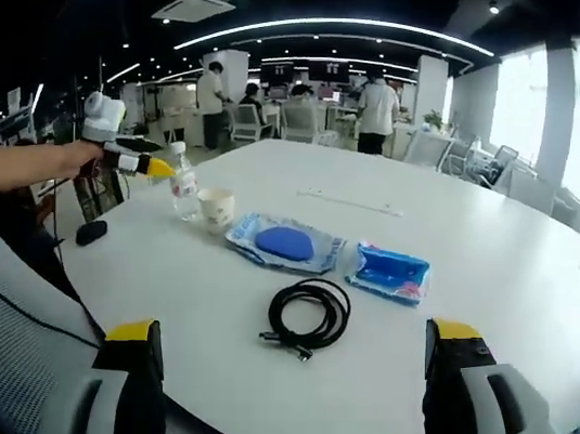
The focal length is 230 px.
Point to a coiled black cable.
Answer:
(308, 313)

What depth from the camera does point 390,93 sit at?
7.613ft

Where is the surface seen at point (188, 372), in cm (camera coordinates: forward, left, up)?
(20.4, 12.0, -18.1)

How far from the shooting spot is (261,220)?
47.2 cm

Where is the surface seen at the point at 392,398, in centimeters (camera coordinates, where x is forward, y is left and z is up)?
(17.9, -11.6, -20.4)

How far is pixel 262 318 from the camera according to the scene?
0.938ft

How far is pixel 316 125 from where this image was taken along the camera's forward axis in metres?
2.301

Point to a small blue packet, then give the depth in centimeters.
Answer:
[389,271], 34.2 centimeters

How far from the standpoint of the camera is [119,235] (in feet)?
1.401

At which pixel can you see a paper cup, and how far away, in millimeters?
(215,210), 413 millimeters

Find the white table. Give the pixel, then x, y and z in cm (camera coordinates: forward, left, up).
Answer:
[484, 240], at (45.3, -52.1, -5.8)

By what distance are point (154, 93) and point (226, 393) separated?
21.320 ft

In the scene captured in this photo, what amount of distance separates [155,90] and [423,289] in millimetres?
6569

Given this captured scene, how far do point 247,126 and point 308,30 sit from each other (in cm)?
319.7

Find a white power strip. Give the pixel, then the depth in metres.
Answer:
[345,199], 0.608 metres

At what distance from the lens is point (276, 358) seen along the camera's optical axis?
0.234 metres

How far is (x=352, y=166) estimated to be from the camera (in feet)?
2.886

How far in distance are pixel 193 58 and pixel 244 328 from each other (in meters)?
6.639

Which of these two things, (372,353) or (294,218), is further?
(294,218)

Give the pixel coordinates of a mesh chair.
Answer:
(17,338)

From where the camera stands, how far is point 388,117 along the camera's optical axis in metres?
2.461

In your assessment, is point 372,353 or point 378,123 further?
point 378,123

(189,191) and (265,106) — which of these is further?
(265,106)
